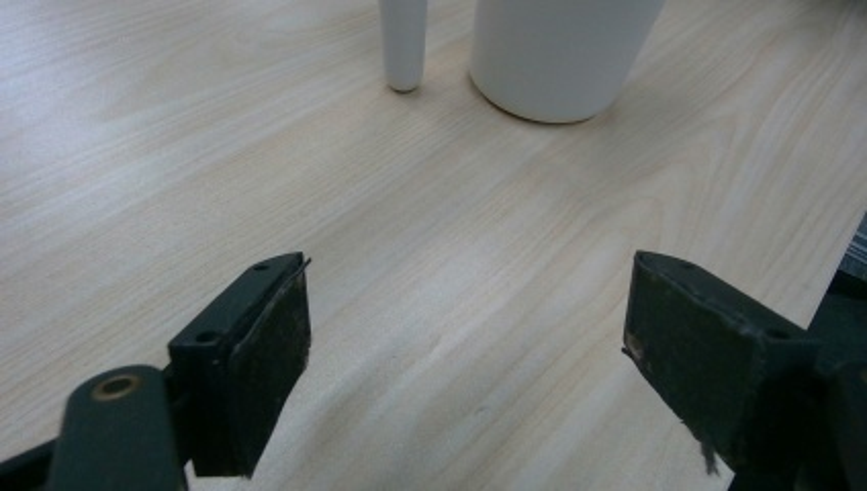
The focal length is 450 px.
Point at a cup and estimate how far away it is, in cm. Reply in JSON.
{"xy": [557, 52], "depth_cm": 17.2}
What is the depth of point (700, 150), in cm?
19.5
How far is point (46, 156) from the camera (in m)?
0.165
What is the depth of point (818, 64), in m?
0.246
